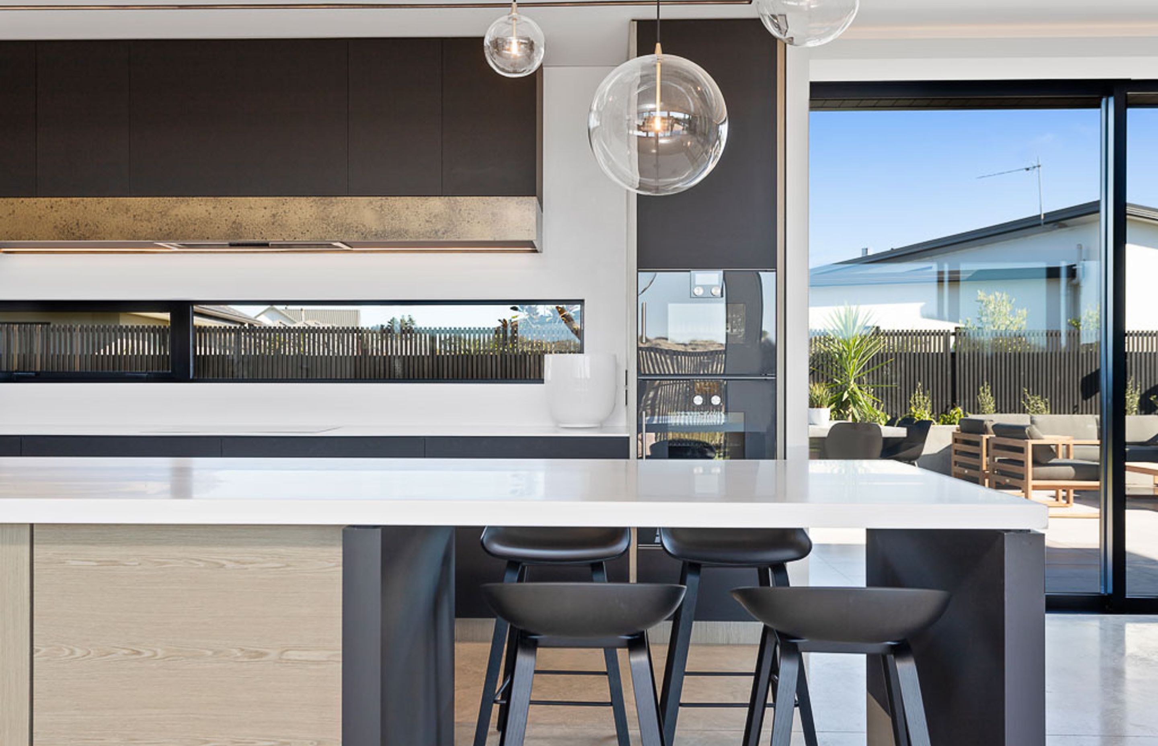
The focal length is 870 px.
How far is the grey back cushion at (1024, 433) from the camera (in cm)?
405.9
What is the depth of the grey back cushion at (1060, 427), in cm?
402.0
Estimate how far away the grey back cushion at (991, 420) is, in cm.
408.6
